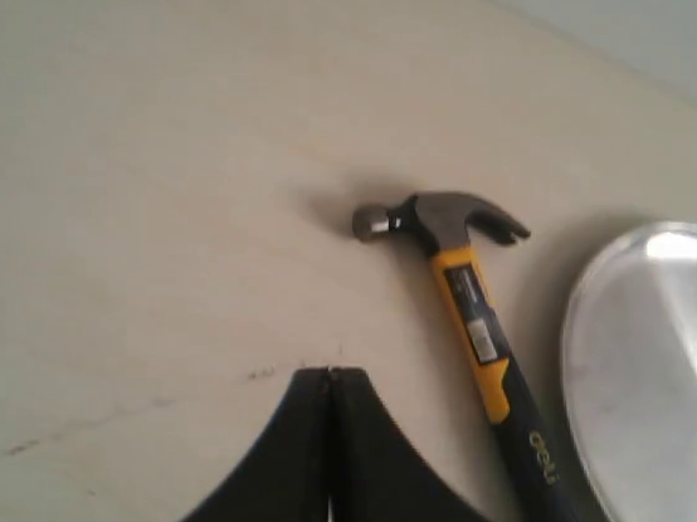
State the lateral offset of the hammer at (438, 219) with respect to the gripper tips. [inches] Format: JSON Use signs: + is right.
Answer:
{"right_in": 2.6}
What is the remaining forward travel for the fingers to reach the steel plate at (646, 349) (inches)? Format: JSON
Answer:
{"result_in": 10.3}
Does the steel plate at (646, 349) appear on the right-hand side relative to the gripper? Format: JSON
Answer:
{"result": true}
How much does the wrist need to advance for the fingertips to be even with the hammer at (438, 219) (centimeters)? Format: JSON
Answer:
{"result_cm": 25.0}
